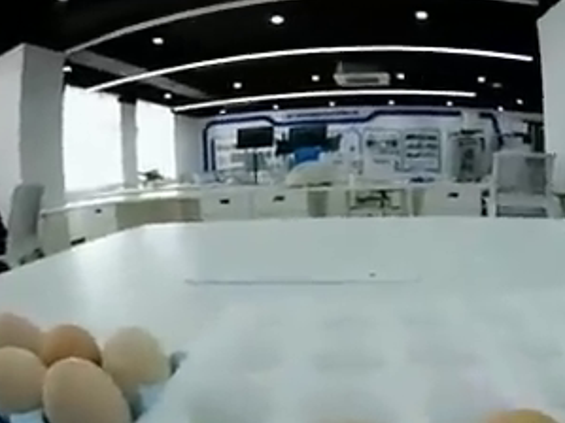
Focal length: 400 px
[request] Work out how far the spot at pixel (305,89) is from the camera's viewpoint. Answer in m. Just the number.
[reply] 6.22
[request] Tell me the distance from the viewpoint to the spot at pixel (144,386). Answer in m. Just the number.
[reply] 0.18
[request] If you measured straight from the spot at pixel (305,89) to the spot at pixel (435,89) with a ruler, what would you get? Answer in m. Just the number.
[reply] 2.03
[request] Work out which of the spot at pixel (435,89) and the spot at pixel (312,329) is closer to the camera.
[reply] spot at pixel (312,329)
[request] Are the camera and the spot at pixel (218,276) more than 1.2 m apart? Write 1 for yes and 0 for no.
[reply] 0
